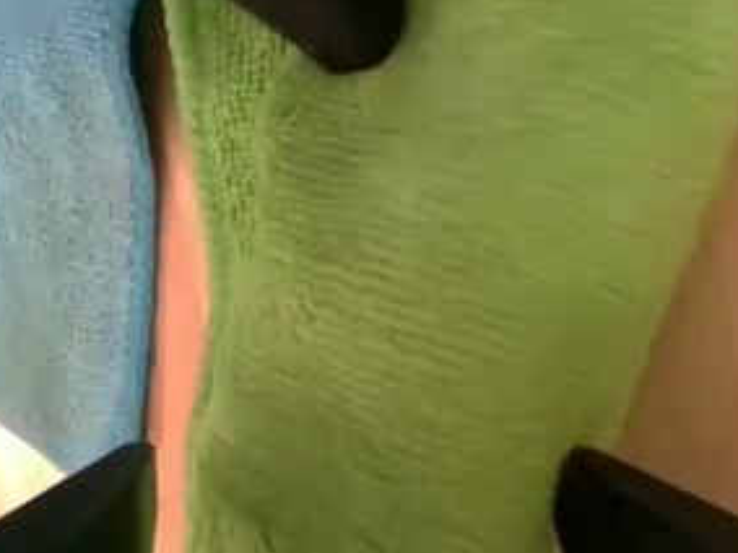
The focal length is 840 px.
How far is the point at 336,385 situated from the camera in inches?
4.27

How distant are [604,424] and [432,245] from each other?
0.032 metres

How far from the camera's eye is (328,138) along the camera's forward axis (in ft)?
0.371

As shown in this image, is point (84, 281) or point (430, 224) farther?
point (84, 281)

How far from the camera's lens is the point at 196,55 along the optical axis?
0.138 m

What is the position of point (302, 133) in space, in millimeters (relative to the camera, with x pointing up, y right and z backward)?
(19, -9, -115)

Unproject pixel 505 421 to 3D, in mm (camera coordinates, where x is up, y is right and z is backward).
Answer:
(-18, 16, -104)

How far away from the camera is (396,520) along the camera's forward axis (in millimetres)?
106

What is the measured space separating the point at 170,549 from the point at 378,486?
91 mm

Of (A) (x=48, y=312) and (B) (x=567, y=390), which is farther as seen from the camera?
(A) (x=48, y=312)

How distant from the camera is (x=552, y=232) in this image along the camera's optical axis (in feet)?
0.334

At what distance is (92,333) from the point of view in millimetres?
185

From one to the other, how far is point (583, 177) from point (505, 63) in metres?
0.016

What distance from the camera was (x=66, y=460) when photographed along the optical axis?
7.70 inches

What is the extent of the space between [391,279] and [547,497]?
34 mm

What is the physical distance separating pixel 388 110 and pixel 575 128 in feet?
0.078

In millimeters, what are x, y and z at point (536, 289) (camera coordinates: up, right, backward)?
(-2, 20, -103)

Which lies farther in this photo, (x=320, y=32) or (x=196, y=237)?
(x=196, y=237)

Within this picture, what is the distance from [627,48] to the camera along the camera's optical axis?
0.324ft

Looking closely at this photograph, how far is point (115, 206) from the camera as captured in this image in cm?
17.5

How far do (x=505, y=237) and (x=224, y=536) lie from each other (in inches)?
2.15

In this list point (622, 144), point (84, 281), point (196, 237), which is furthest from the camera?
point (84, 281)

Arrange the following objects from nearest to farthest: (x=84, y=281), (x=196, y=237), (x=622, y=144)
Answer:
1. (x=622, y=144)
2. (x=196, y=237)
3. (x=84, y=281)
